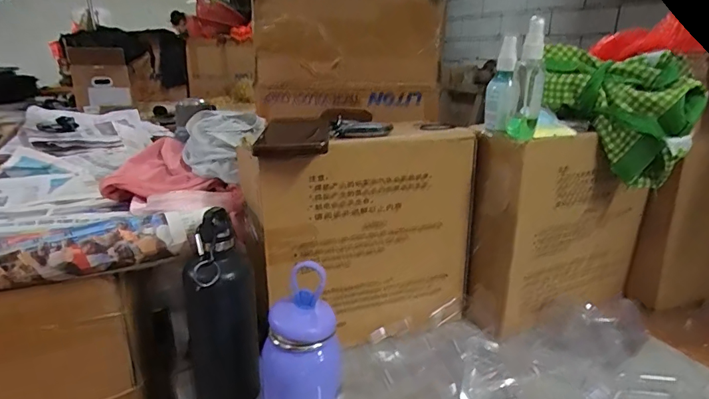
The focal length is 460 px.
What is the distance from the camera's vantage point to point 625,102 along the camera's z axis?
57.5cm

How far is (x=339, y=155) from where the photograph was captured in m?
0.520

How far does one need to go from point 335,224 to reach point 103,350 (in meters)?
0.298

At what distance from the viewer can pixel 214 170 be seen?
63.9 cm

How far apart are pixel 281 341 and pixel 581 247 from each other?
46.4 cm

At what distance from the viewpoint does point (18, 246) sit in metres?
0.421

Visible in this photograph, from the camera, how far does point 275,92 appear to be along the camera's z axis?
0.813m

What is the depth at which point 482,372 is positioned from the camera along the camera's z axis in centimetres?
52.8

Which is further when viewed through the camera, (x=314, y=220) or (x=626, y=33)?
(x=626, y=33)

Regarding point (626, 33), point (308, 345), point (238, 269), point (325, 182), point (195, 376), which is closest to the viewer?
point (308, 345)

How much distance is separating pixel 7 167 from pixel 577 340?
39.15 inches

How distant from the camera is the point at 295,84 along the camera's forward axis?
0.825 metres

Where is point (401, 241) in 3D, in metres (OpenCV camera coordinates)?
(0.060, 0.054, 0.590)

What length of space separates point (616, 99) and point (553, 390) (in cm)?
36.7

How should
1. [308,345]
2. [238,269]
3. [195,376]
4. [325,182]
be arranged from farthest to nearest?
1. [195,376]
2. [325,182]
3. [238,269]
4. [308,345]

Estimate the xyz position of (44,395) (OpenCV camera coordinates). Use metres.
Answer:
(-0.339, 0.215, 0.498)

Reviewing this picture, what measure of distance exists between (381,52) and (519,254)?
40.9 centimetres

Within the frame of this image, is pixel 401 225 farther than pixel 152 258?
Yes

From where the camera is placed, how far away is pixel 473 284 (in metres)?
0.646

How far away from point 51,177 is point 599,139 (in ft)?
3.010

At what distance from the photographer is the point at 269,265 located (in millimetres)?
531

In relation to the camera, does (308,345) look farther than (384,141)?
No

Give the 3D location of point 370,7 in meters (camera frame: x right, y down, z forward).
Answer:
(0.026, -0.314, 0.745)
